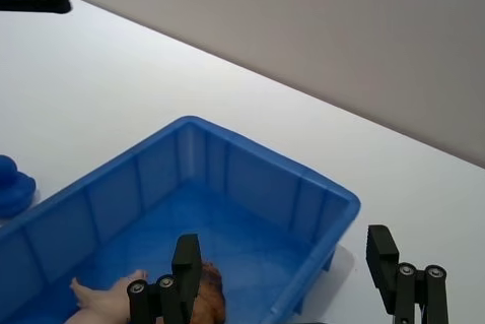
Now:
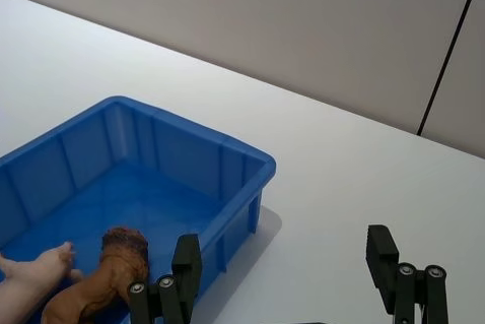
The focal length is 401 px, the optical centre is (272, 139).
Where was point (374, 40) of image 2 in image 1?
[454, 69]
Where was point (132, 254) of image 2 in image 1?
[210, 292]
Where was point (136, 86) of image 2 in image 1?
[197, 100]
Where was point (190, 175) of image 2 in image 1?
[260, 202]
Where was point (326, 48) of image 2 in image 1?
[398, 73]
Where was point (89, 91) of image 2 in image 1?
[151, 102]
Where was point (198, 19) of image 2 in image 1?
[262, 34]
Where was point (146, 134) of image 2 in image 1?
[218, 157]
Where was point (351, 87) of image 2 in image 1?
[421, 116]
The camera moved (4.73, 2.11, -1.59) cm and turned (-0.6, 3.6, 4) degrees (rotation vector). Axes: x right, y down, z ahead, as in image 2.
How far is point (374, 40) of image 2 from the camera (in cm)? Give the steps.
In image 1: (454, 69)
Lens distortion: small
Corrected for the turn = (454, 69) rotated by (0.6, -3.6, -4) degrees = (419, 55)
Disparity in x = 419 - 374 = 45 px
Pixels from centre = 419 - 272 = 147 px
Depth = (focal length * move right - pixels from centre * move ahead) / disparity = (401 * 4.73 - 147 * (-1.59)) / 45 = (1896.73 - (-233.73)) / 45 = 2130.46 / 45 = 47.3 cm
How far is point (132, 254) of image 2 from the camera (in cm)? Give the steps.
In image 1: (210, 292)
Lens distortion: small
Corrected for the turn = (210, 292) rotated by (0.6, -3.6, -4) degrees = (195, 294)
Disparity in x = 195 - 132 = 63 px
Pixels from centre = 195 - 272 = -77 px
Depth = (focal length * move right - pixels from centre * move ahead) / disparity = (401 * 4.73 - (-77) * (-1.59)) / 63 = (1896.73 - 122.43) / 63 = 1774.3 / 63 = 28.2 cm
